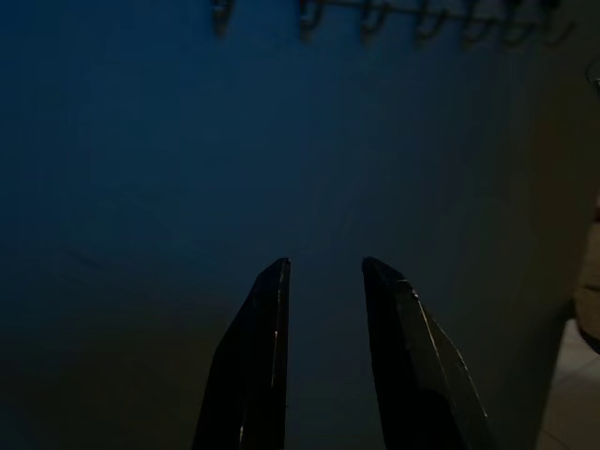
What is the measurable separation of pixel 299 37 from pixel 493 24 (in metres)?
0.17

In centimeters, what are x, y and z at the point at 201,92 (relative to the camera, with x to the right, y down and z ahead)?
(-5.1, -6.9, 19.2)

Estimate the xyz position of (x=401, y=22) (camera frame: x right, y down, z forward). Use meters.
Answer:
(0.064, -0.131, 0.238)

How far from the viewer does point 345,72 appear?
0.23 metres

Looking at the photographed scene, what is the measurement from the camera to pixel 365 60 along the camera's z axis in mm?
235

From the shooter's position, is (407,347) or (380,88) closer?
(407,347)

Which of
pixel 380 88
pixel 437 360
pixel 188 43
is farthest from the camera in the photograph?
pixel 380 88

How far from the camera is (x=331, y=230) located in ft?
0.83

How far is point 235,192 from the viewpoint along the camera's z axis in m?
0.22

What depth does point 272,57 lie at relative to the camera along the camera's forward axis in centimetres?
20.5

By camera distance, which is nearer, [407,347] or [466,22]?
[407,347]

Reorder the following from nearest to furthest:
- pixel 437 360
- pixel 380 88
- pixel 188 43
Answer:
pixel 437 360 < pixel 188 43 < pixel 380 88

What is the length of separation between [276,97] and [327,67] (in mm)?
39

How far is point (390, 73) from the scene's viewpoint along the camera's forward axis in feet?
0.81

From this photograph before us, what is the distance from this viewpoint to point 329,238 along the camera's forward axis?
25.2cm

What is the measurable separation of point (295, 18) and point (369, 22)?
5.2 cm

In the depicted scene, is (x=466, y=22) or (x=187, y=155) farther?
(x=466, y=22)

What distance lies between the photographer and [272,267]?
0.10 m

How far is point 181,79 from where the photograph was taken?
0.19 metres

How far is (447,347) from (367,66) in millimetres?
208

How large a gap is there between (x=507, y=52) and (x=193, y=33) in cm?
24.9

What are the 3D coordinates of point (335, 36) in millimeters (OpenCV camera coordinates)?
(20, -112, 219)

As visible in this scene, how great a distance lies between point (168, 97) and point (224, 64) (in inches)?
1.34
